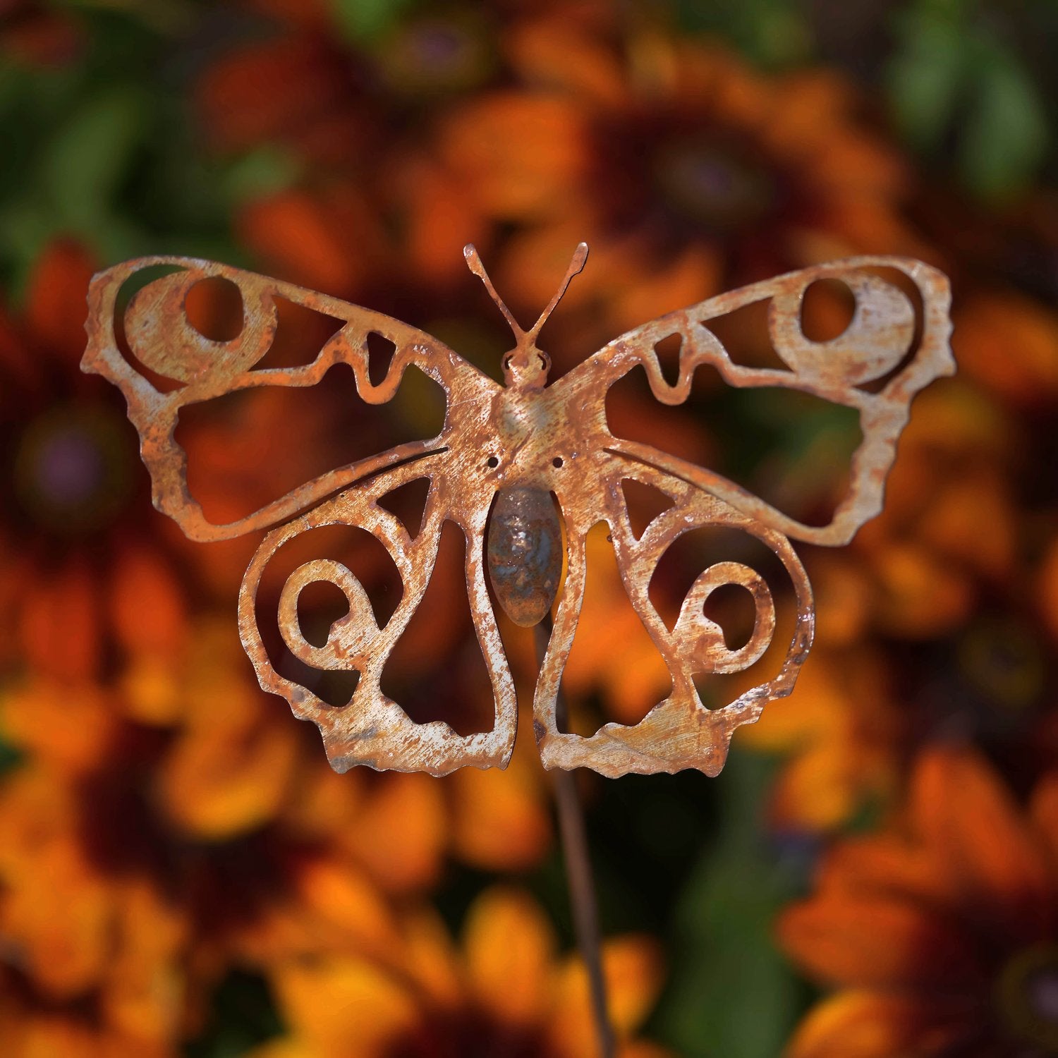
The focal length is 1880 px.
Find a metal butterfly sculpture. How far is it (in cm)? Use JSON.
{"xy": [520, 491], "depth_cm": 27.5}
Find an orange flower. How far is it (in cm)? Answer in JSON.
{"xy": [666, 171], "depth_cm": 38.3}
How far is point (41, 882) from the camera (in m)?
0.347
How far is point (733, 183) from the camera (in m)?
0.385
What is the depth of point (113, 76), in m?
0.423
